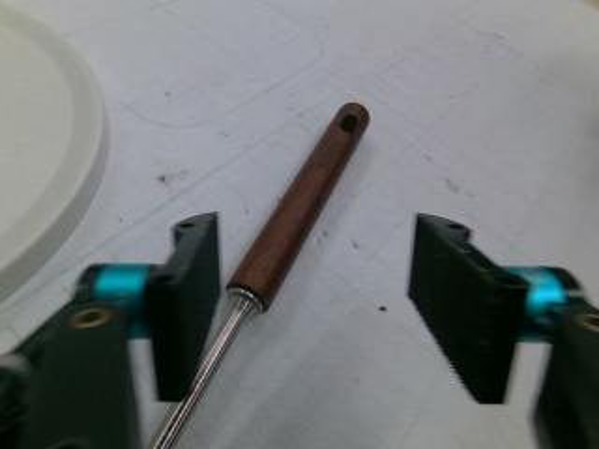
[request] Give your best guess for how wide the brown wooden handle is. In centimeters, please. Answer in JSON.
[reply] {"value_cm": 1.6}
[request] If I'm looking through this camera, how far away is the brown wooden handle (centimeters)? Answer in JSON.
[reply] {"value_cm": 14.9}
